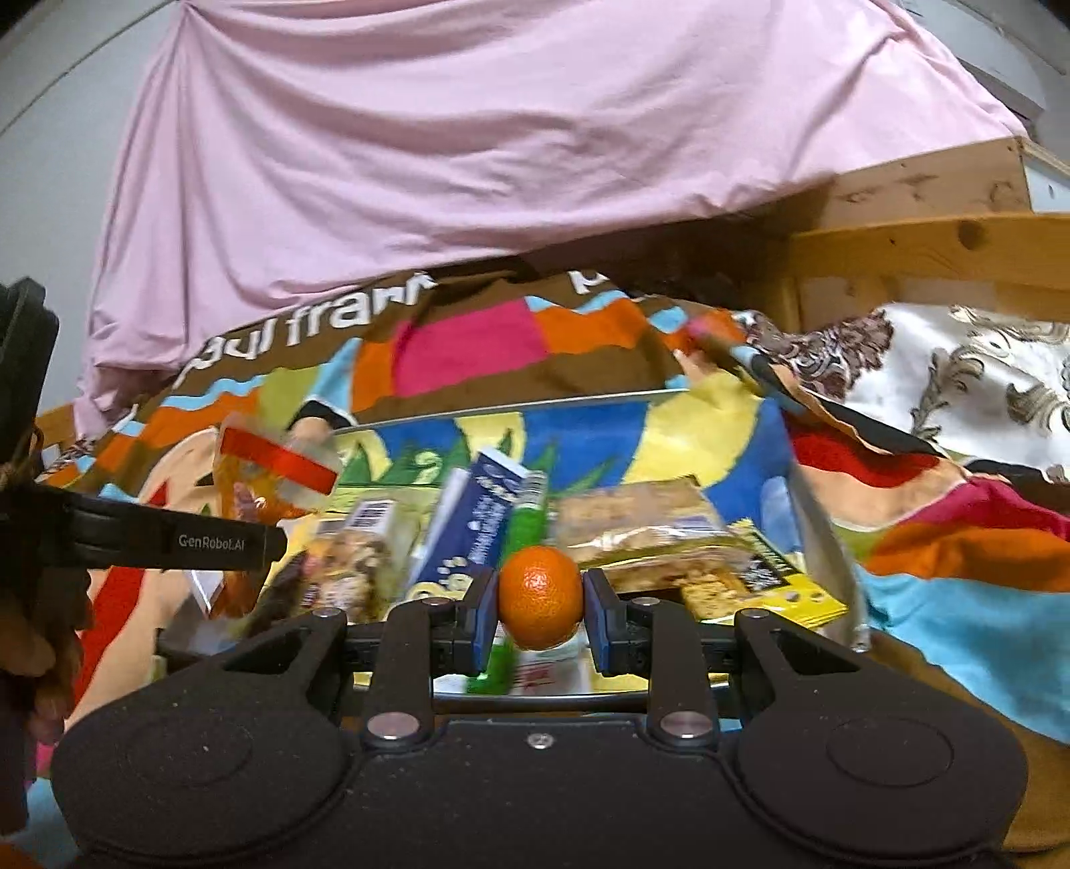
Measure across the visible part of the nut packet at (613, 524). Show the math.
Real span: about 7.5 cm
Opposite edges: (552, 532), (715, 511)
Apparent span = sqrt((715 - 552)^2 + (532 - 511)^2) = 164 px
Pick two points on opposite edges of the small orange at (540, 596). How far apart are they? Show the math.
Real span: about 2.9 cm
Opposite edges: (540, 545), (540, 650)
Apparent span = 650 - 545 = 105 px
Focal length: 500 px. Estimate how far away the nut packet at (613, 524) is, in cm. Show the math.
Depth = focal length * real span / apparent span = 500 * 7.5 / 164 = 22.9 cm
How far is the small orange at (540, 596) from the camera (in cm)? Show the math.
Depth = focal length * real span / apparent span = 500 * 2.9 / 105 = 13.8 cm
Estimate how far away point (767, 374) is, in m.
0.325
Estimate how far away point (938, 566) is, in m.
0.157
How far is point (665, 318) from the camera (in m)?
0.512
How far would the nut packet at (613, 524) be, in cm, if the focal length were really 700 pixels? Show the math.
Depth = focal length * real span / apparent span = 700 * 7.5 / 164 = 32.0 cm
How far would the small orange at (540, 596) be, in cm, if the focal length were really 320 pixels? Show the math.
Depth = focal length * real span / apparent span = 320 * 2.9 / 105 = 8.8 cm
